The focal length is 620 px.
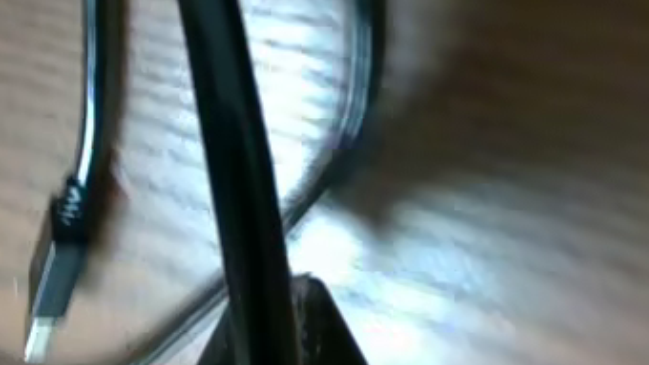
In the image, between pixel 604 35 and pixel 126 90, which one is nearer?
pixel 604 35

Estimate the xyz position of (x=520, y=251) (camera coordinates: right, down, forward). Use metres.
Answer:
(0.032, 0.011, 0.106)

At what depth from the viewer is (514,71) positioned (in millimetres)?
92

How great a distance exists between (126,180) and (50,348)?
0.06 metres

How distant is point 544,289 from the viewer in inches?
4.28

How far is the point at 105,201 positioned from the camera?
0.408 ft

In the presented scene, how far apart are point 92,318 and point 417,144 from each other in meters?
0.09

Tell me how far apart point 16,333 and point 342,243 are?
0.09 metres

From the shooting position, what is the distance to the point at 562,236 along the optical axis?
10.3 cm

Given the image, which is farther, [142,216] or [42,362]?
[42,362]

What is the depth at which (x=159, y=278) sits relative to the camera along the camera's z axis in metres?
0.13

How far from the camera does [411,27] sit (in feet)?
0.30

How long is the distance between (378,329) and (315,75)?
2.03 inches

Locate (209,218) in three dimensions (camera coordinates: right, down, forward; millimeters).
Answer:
(-22, 7, 119)

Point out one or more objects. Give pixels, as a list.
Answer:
- black cable [96, 20]

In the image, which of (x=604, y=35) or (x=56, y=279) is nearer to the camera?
(x=604, y=35)

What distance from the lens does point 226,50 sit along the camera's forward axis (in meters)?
0.06

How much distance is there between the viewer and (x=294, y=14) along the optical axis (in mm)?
95
